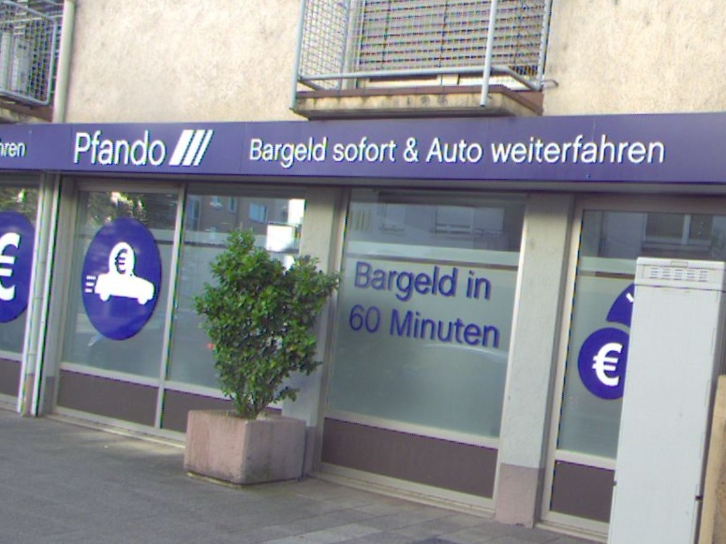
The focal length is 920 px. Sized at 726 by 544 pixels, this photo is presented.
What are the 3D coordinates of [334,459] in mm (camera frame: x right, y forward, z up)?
(-232, 7999, -1538)

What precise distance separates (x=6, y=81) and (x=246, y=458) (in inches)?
209

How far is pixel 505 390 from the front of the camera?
6.91 meters

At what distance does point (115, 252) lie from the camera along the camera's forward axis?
33.2 ft

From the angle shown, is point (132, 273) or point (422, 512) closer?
point (422, 512)

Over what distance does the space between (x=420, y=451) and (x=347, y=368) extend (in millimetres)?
1207

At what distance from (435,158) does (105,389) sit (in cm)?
471

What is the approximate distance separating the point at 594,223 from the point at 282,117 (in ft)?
10.3

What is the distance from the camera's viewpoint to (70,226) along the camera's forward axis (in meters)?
10.6

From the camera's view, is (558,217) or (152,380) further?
(152,380)

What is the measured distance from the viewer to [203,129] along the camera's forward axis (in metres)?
8.62

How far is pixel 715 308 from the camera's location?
4601 millimetres

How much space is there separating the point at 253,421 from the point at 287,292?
1044 mm

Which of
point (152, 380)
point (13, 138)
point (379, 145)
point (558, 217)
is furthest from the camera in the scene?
point (13, 138)

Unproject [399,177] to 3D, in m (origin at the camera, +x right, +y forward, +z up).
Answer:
(0.29, 7.17, 0.68)

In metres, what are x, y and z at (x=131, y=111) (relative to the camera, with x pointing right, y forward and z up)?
(-2.20, 10.02, 1.48)

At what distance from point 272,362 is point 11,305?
181 inches

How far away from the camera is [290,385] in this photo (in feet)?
27.2

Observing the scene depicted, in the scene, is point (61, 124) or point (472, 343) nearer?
point (472, 343)

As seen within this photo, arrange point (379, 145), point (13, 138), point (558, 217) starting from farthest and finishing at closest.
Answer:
point (13, 138), point (379, 145), point (558, 217)

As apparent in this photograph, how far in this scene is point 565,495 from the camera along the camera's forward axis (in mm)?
6561

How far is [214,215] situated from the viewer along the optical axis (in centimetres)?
1289

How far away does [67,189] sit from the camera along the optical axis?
1058 centimetres
